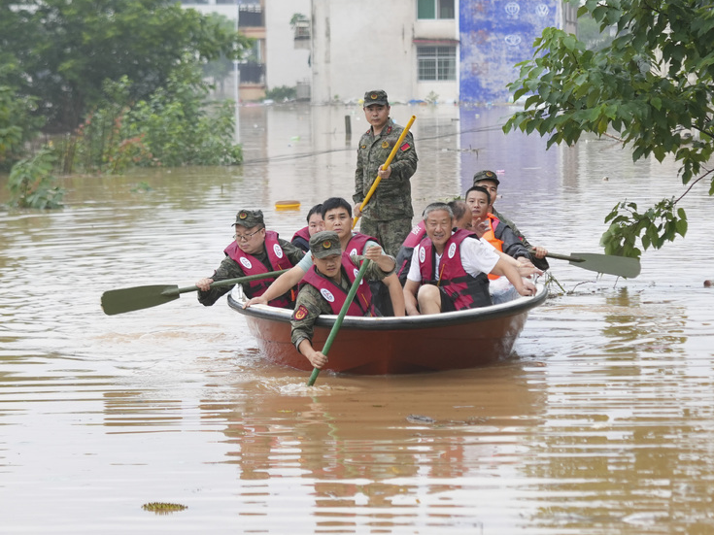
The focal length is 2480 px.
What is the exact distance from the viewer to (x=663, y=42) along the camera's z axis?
54.9ft

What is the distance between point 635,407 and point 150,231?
1847 cm

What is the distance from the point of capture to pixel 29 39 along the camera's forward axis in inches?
2432

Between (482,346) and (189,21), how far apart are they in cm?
4742

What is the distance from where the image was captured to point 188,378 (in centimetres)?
1620

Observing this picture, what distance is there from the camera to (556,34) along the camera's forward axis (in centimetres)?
1728

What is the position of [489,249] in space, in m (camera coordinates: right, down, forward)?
(0.88, -0.12, 16.44)

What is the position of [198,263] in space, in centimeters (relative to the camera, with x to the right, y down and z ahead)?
(-165, -4, 2589)

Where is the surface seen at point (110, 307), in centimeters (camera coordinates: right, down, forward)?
(-179, 29, 1796)

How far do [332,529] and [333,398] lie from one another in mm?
4557

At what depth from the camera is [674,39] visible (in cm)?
1658

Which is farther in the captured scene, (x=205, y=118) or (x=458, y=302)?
(x=205, y=118)

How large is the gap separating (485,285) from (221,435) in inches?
150

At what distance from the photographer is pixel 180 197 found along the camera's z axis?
40.5 meters

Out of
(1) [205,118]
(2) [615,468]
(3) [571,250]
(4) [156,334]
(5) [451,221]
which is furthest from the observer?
(1) [205,118]

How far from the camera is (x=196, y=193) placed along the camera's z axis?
41351mm

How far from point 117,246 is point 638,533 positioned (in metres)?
19.9

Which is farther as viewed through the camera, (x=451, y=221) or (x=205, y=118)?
(x=205, y=118)

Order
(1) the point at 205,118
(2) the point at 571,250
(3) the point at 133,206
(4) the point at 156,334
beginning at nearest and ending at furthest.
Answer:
(4) the point at 156,334
(2) the point at 571,250
(3) the point at 133,206
(1) the point at 205,118

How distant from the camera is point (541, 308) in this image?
67.1ft

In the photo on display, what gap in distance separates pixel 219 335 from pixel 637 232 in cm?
377

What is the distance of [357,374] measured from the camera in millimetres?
15866

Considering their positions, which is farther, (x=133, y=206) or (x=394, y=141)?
(x=133, y=206)
